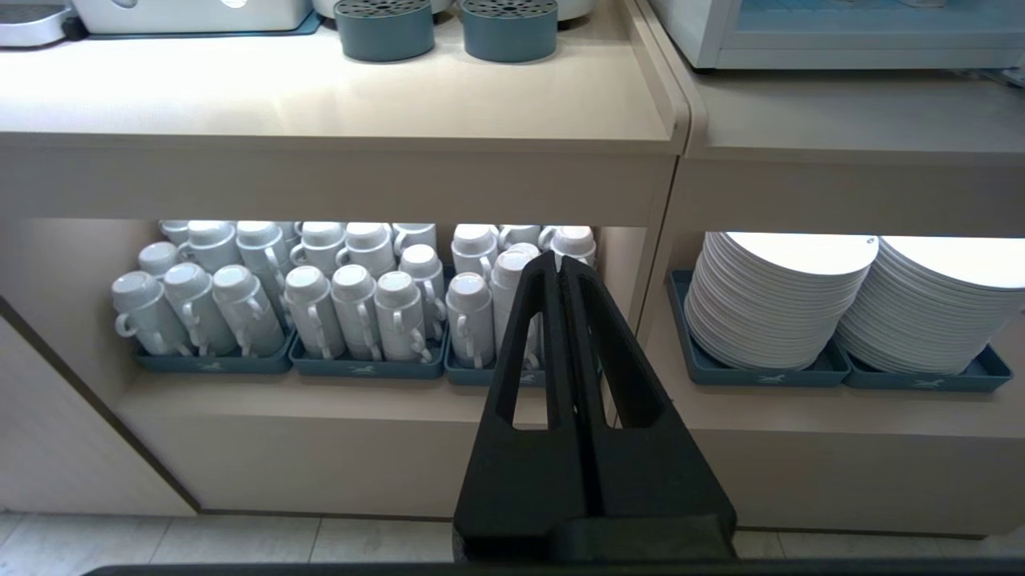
[request] Give me the width of the cup at column 354, row 286, please. Report lengths in cm. Number only.
[reply] 6.6
[request] Give the depth of the cup at column 354, row 286 relative to the camera. Report lengths in cm. Number only.
[reply] 83.2
